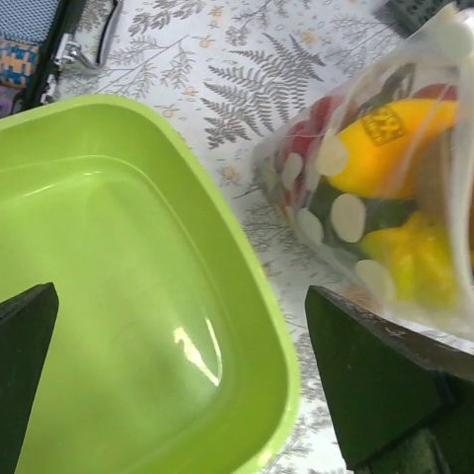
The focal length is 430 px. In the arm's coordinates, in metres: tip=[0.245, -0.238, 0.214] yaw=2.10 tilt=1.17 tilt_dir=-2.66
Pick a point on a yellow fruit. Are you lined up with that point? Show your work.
Yellow fruit: pixel (365, 160)
Where the gripper would land if lowered vertically: (154, 337)
Gap right in the image ≈ 0.111 m
Gap up in the image ≈ 0.088 m
Image right, in the arm's axes = (cos(yaw), sin(yaw)) = (cos(2.10), sin(2.10)) = (-0.505, 0.863)
Image up, in the arm's axes = (-sin(yaw), cos(yaw)) = (-0.863, -0.505)
Move = gap right · image right + gap up · image up = 0.111 · (-0.505, 0.863) + 0.088 · (-0.863, -0.505) = (-0.132, 0.051) m
New position = tip + move = (0.245, -0.238) + (-0.132, 0.051) = (0.113, -0.187) m
Length of the move = √((-0.132)² + 0.051²) = 0.142 m
Lined up (within 0.02 m)? 0.142 ≥ 0.02, so no
